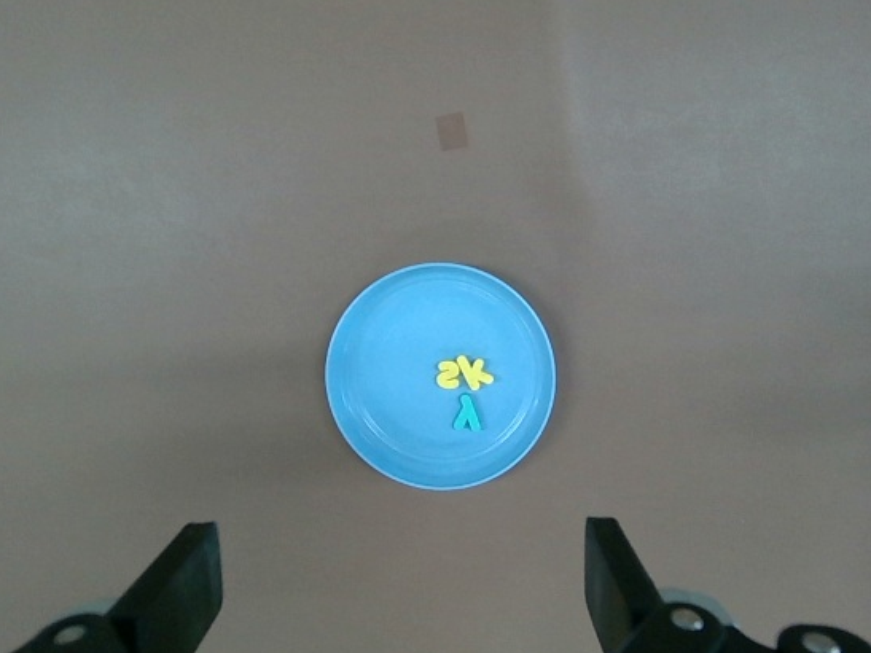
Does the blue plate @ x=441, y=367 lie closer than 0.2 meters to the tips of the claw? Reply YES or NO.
NO
